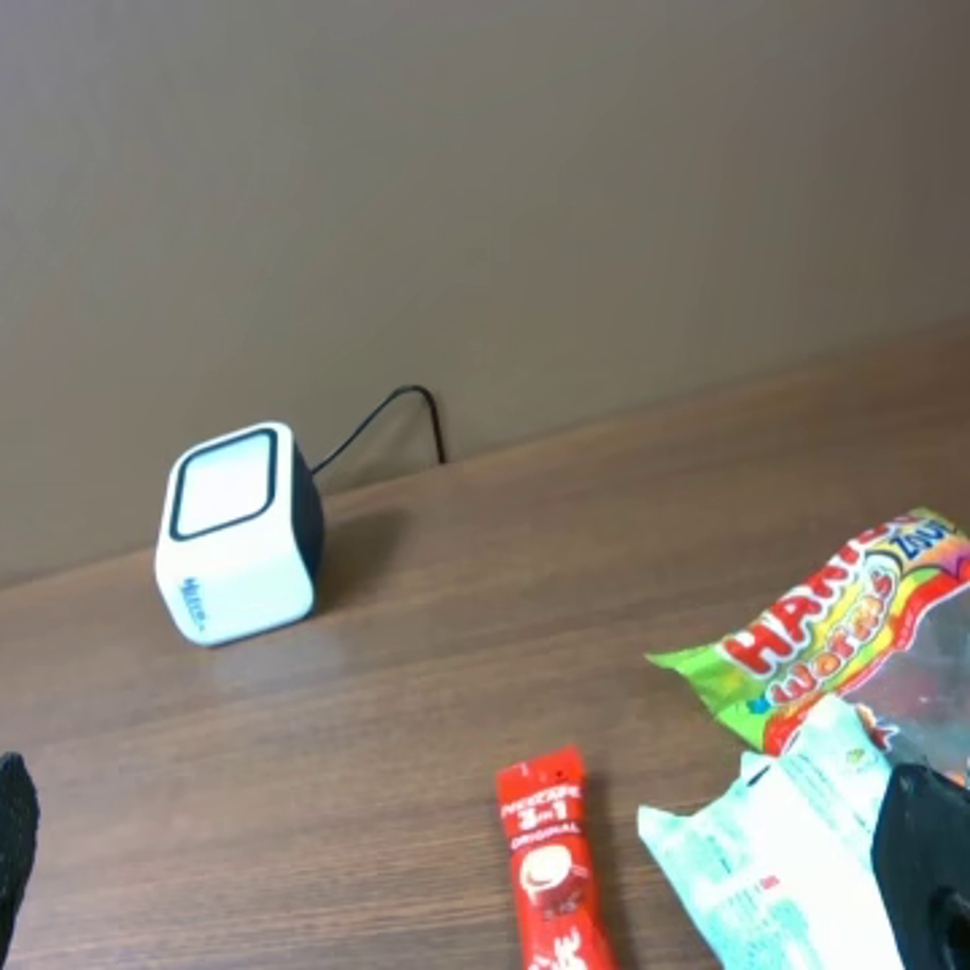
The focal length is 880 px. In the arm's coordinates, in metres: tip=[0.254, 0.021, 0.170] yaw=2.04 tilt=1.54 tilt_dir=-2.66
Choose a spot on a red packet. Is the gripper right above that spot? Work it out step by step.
Red packet: at (556, 885)
Spot straight below the gripper: below the image
Gap right in the image ~ -0.024 m
Gap up in the image ~ 0.124 m
Image right, in the arm's axes = (cos(yaw), sin(yaw)) = (cos(2.04), sin(2.04)) = (-0.452, 0.892)
Image up, in the arm's axes = (-sin(yaw), cos(yaw)) = (-0.892, -0.452)
Move = gap right * image right + gap up * image up = -0.024 * (-0.452, 0.892) + 0.124 * (-0.892, -0.452) = (-0.100, -0.077) m
Target = tip + move = (0.254, 0.021) + (-0.100, -0.077) = (0.154, -0.056) m
Length of the move = sqrt((-0.100)**2 + (-0.077)**2) = 0.126 m
Lined up (within 0.02 m)? 0.126 >= 0.02, so no
